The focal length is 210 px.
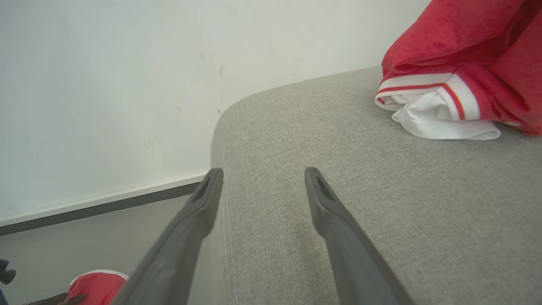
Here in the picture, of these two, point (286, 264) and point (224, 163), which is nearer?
point (286, 264)

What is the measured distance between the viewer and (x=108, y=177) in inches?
22.58

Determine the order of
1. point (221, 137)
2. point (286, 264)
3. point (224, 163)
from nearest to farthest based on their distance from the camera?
point (286, 264)
point (224, 163)
point (221, 137)

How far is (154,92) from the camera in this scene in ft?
1.535

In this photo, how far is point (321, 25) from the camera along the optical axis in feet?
1.458

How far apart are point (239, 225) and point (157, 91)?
43.8cm

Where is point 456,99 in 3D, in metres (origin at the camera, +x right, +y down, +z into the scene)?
(0.139, -0.052, 0.150)

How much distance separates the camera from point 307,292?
0.386 feet

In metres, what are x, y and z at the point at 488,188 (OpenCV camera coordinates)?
(0.147, 0.014, 0.132)

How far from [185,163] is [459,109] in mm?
585

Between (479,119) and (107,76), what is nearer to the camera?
(479,119)

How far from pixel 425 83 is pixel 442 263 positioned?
14.4 cm

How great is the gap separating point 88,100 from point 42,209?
0.420 m

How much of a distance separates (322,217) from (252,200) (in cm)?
10.7

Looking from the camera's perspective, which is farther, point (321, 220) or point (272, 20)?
point (272, 20)

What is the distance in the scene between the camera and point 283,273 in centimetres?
13.0

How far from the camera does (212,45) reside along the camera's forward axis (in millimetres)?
434

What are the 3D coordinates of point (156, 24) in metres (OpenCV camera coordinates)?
(-0.225, -0.284, 0.396)

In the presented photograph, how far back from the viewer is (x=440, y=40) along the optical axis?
0.468ft

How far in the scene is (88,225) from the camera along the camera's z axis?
0.615 meters

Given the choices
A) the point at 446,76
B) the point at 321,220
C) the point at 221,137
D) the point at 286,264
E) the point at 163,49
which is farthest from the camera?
the point at 163,49

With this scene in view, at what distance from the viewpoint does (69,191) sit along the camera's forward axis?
1.897 feet
